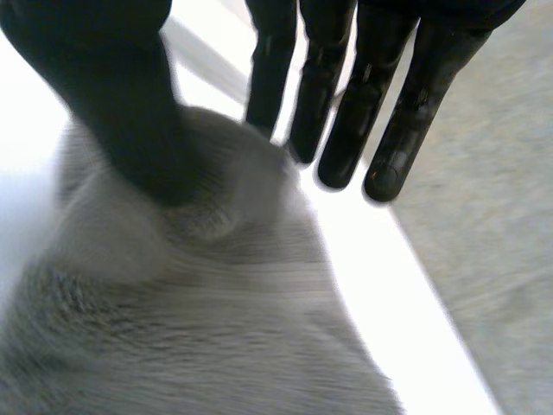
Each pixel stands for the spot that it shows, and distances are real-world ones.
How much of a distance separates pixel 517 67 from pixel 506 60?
28 mm

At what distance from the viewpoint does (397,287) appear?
1.485ft

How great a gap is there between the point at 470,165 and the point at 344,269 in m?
0.420

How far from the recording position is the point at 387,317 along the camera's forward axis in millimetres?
369

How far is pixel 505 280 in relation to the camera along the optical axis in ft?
1.770

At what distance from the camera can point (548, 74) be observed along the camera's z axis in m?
0.583

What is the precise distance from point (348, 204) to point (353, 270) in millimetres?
147

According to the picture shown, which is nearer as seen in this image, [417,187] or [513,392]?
[513,392]

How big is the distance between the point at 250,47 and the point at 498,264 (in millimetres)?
538

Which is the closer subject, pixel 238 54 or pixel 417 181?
pixel 238 54

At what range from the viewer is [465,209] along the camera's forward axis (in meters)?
0.609

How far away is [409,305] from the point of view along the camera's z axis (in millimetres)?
448

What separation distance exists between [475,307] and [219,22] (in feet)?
1.993

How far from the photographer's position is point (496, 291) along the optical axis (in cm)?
54.3

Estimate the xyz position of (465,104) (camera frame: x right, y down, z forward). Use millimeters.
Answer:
(377, -197, 663)

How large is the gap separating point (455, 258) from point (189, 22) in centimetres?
56.1

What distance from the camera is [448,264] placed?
60.0 centimetres

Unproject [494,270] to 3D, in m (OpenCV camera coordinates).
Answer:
(0.363, 0.107, 0.553)

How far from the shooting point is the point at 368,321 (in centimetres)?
32.9

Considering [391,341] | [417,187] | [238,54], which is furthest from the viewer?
[417,187]

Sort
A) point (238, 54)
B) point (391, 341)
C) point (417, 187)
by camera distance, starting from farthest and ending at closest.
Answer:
point (417, 187)
point (238, 54)
point (391, 341)

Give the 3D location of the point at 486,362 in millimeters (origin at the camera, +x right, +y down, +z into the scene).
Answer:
(332, 246, 524)
